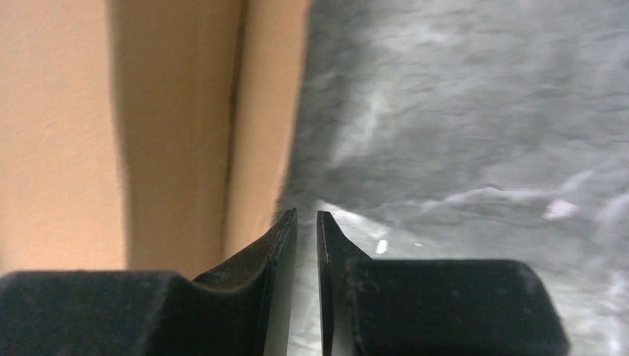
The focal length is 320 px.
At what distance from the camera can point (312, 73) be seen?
5.70 inches

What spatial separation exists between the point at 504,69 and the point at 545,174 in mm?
43

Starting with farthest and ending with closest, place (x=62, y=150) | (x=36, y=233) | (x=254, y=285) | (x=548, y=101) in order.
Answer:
(x=36, y=233), (x=62, y=150), (x=548, y=101), (x=254, y=285)

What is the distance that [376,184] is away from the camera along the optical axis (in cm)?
14.9

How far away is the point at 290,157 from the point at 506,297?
0.138m

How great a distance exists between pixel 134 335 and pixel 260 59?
0.135 m

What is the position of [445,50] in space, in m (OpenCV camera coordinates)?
(0.047, -0.048, 0.121)

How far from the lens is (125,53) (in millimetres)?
111

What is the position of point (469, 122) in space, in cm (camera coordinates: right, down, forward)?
(5.8, -2.1, 12.5)

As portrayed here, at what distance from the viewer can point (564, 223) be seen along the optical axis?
12.3 centimetres

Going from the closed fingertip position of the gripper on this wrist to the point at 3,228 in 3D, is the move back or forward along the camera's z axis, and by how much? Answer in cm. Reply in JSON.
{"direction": "forward", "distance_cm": 2.8}

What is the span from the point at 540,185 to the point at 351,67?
88mm

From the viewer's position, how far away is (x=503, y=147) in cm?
12.3

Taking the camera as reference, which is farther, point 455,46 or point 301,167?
point 301,167

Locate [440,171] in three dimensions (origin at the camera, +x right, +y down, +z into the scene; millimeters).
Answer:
(51, -2, 136)

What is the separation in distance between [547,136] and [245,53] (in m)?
0.128

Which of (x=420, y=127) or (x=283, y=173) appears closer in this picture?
(x=420, y=127)

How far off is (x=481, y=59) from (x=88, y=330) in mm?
132

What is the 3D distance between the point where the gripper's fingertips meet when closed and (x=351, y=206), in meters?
0.023

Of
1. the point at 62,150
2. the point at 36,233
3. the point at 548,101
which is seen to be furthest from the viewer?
the point at 36,233

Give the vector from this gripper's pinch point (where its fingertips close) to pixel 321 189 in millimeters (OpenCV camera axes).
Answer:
(6, -12, 13)

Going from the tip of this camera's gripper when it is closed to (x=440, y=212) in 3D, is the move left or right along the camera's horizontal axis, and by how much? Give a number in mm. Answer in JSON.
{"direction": "right", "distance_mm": 59}

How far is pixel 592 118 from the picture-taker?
0.109 meters

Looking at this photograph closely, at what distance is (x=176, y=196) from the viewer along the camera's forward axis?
147mm

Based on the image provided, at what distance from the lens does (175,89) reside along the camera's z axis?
12.8 cm

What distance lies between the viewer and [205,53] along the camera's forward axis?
13.4 centimetres
